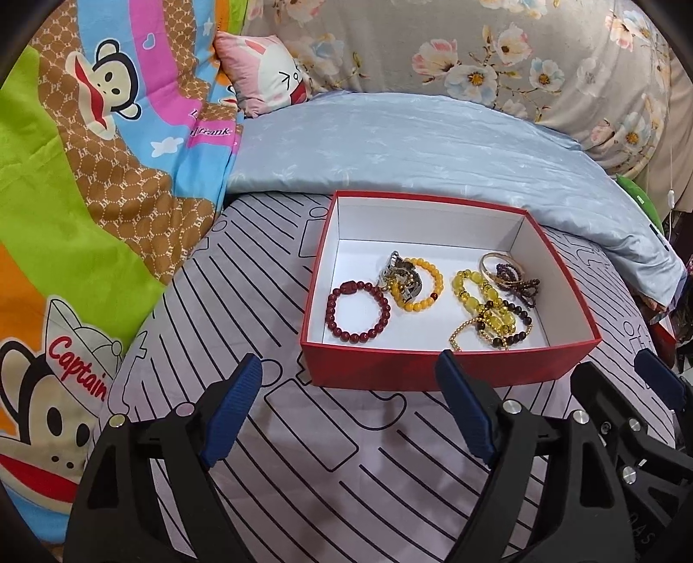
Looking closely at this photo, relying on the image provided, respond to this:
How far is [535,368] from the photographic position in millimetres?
155

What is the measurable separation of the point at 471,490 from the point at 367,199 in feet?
0.923

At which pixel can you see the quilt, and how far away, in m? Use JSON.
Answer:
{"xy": [411, 142], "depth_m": 0.478}

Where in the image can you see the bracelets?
(433, 299)

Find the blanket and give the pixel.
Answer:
(86,173)

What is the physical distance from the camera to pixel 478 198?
0.336 metres

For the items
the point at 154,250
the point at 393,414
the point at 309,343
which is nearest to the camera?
the point at 309,343

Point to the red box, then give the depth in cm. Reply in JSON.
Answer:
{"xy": [428, 368], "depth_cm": 15.1}

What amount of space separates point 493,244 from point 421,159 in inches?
8.31

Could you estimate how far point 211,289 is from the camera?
254 millimetres

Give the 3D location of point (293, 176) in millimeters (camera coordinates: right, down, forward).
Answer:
(-78, -154, 363)

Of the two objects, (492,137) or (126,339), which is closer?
(126,339)

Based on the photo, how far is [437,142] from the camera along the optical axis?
0.495 m

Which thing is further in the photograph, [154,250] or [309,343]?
[154,250]

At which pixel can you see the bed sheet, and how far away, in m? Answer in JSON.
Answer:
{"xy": [346, 454], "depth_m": 0.154}

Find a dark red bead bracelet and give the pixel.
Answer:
[357, 312]

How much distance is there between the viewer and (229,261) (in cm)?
28.5

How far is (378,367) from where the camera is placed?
15.4 centimetres

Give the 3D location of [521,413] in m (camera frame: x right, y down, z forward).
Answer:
(0.054, 0.041, 0.061)

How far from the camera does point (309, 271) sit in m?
0.275

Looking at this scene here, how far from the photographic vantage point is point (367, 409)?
0.582ft

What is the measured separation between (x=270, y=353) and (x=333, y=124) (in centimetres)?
55.4

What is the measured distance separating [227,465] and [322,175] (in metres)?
0.363
